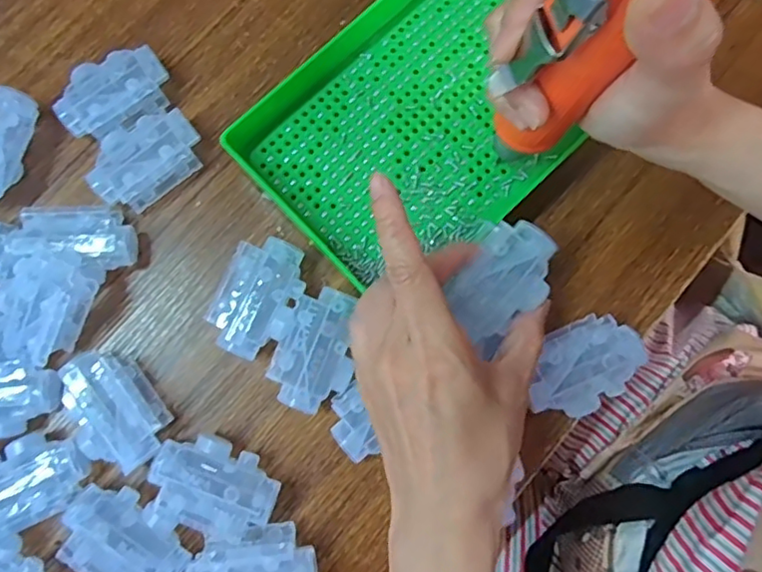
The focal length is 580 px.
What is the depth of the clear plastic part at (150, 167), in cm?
36.1
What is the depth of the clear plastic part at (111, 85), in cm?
37.2
